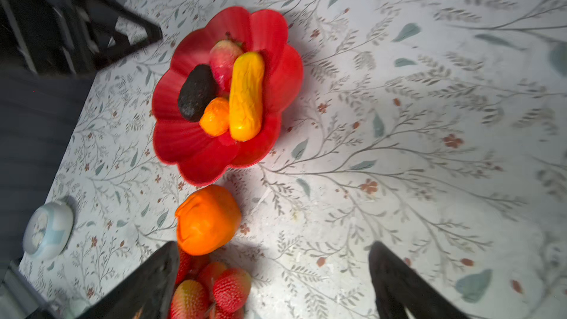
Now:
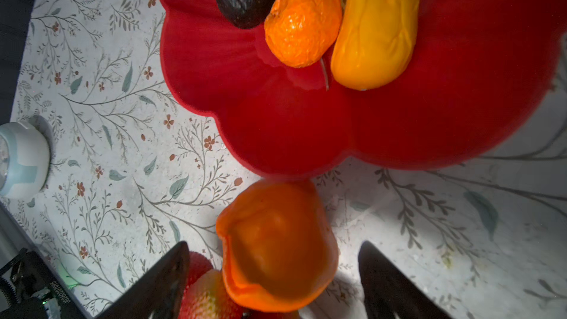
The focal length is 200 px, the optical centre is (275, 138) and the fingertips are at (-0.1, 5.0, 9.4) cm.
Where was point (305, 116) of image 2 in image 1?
[223, 157]
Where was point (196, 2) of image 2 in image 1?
[171, 113]
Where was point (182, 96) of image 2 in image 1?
[162, 158]
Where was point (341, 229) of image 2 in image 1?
[249, 216]
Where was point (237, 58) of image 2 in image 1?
[194, 136]
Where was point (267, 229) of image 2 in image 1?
[198, 212]
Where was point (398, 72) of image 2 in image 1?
[257, 132]
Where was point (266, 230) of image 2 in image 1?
[197, 212]
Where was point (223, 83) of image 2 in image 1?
[184, 149]
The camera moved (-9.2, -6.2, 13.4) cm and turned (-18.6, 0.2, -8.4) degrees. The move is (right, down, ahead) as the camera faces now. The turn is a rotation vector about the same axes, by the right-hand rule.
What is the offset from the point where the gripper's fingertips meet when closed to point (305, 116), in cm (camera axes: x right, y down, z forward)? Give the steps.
Same point in image 1: (223, 157)
Lens distortion: small
With the camera's turn undone = (223, 157) rotated by (18.6, -0.2, 8.4) degrees = (223, 83)
Disparity in x = 223 - 305 = -82 px
Pixels from centre = 223 - 275 = -52 px
Depth = (focal length * move right - pixels from centre * move ahead) / disparity = (200 * (-9.2) - (-52) * 13.4) / (-82) = (-1840 - (-696.8)) / (-82) = -1143.2 / (-82) = 13.9 cm
Right of the camera = (x - centre x) * depth / focal length = (305 - 275) * 13.9 / 200 = 2.1 cm
Down from the camera = (y - centre y) * depth / focal length = (116 - 138) * 13.9 / 200 = -1.5 cm
From the fingertips = (right, down, depth) - fingertips = (2.1, -1.5, 13.9) - (-0.1, 5.0, 9.4) = (2.2, -6.5, 4.5) cm
Between the fingers? no
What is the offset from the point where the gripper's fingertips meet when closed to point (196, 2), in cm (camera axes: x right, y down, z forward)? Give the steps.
Same point in image 1: (171, 113)
Lens distortion: small, but non-square pixels can throw off triangulation
Estimated depth ≈ 16.2 cm
Right of the camera ≈ -6.4 cm
Down from the camera ≈ -10.3 cm
From the fingertips = (right, down, depth) - fingertips = (-6.4, -10.3, 16.2) - (-0.1, 5.0, 9.4) = (-6.3, -15.3, 6.8) cm
Between the fingers? no
